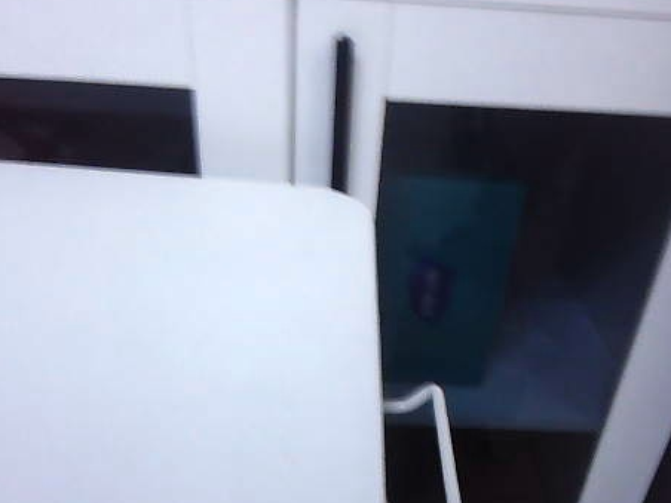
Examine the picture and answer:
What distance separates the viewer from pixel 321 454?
25.9 cm

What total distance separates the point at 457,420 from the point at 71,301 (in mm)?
463

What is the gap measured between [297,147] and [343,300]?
0.704ft

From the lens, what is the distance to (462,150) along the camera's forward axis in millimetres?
548

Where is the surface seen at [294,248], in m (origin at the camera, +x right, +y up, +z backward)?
(-0.024, 0.002, -0.406)

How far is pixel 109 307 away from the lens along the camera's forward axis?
13.34 inches

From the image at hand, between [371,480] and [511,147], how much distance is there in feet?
1.20

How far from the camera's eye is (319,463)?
10.03 inches

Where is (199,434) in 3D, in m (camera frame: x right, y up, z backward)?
(-0.053, -0.072, -0.265)

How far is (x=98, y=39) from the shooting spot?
19.75 inches

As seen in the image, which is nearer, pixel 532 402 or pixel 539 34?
pixel 539 34

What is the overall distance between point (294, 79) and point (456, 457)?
44.1cm

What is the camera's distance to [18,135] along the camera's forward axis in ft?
1.77

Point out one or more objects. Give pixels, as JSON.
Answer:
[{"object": "white bent wire bracket", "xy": [449, 465]}]

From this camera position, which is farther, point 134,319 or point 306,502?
point 134,319

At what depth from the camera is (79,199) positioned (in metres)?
0.45

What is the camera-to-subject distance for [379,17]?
1.618ft

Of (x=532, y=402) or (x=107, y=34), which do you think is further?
(x=532, y=402)
